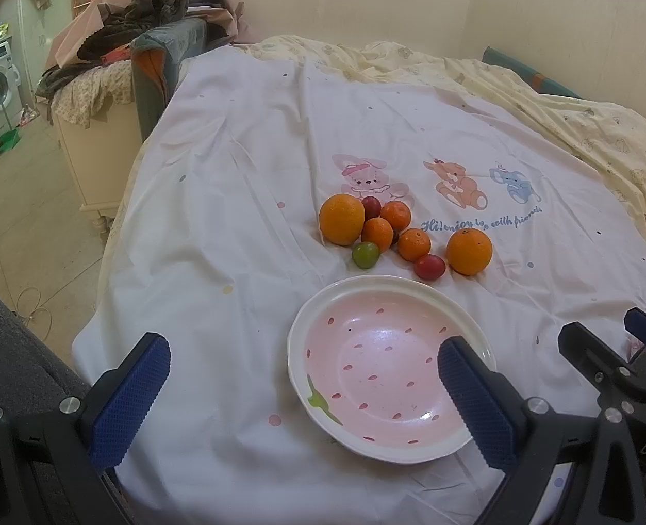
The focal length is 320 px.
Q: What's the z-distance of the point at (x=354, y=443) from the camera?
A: 201 mm
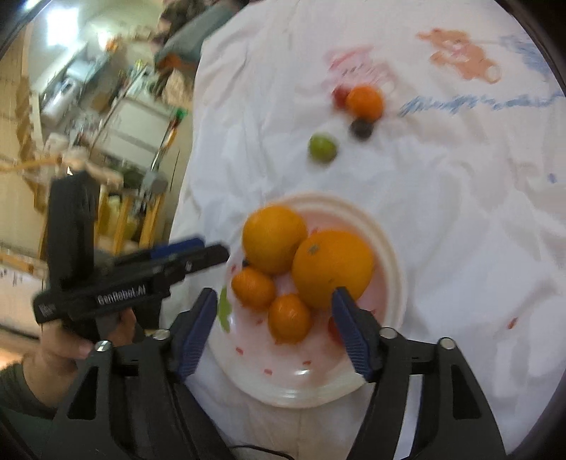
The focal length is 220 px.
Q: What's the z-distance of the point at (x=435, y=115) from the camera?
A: 150 mm
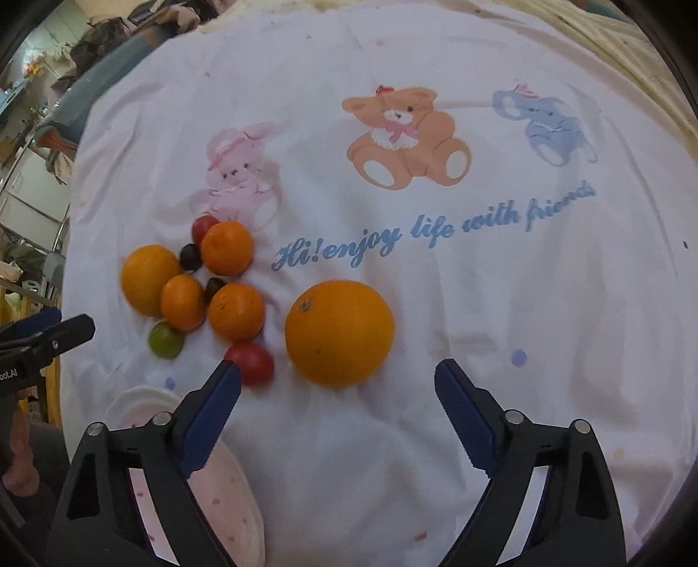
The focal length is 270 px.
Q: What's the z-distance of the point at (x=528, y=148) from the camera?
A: 168 mm
